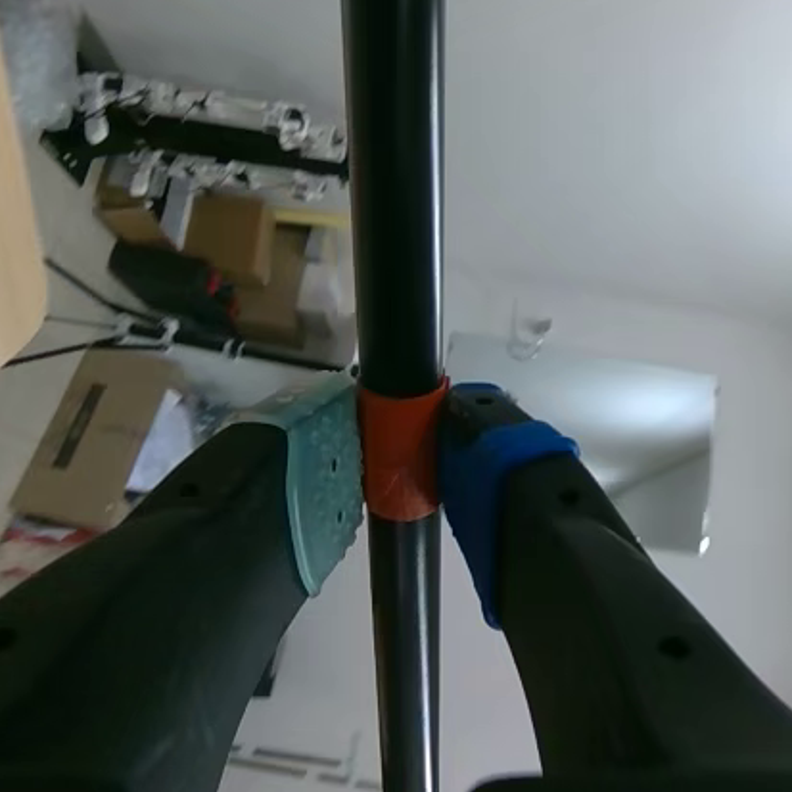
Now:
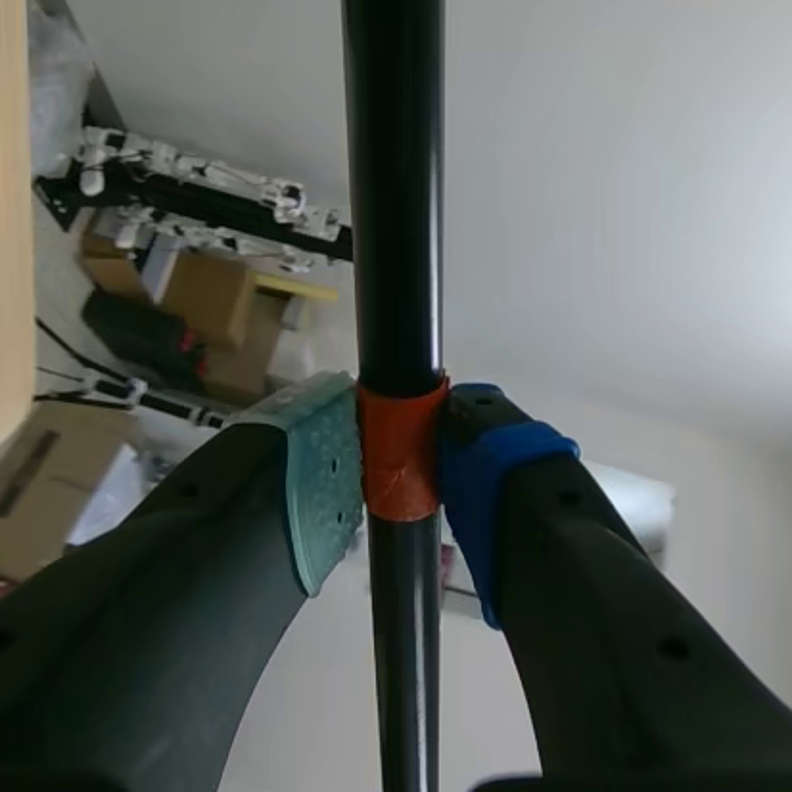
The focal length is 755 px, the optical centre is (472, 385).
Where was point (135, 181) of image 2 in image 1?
[139, 124]
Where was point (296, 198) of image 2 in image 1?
[299, 120]
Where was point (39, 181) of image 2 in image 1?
[45, 135]
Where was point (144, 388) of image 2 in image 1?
[176, 326]
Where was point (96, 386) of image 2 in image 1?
[130, 330]
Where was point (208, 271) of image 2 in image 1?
[225, 212]
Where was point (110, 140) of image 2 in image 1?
[108, 84]
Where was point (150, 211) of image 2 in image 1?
[159, 155]
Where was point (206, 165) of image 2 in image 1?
[205, 98]
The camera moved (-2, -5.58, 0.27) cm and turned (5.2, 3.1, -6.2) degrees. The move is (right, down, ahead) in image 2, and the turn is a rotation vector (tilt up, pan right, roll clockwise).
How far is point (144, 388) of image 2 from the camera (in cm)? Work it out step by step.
Match in image 1: (176, 326)
Lens distortion: small
Without the rotation = (176, 326) rotated by (-5.2, -3.1, 6.2) degrees = (134, 360)
Parallax in y = 360 - 388 = -28 px
Pixels from centre = 360 - 385 = -25 px
Depth = (focal length * move down - pixels from centre * move ahead) / parallax = (755 * (-5.58) - (-25) * 0.27) / (-28) = (-4212.9 - (-6.75)) / (-28) = -4206.15 / (-28) = 150.2 cm
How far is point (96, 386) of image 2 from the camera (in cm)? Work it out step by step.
Match in image 1: (130, 330)
Lens distortion: small
Without the rotation = (130, 330) rotated by (-5.2, -3.1, 6.2) degrees = (86, 358)
Parallax in y = 358 - 386 = -28 px
Pixels from centre = 358 - 385 = -27 px
Depth = (focal length * move down - pixels from centre * move ahead) / parallax = (755 * (-5.58) - (-27) * 0.27) / (-28) = (-4212.9 - (-7.29)) / (-28) = -4205.61 / (-28) = 150.2 cm
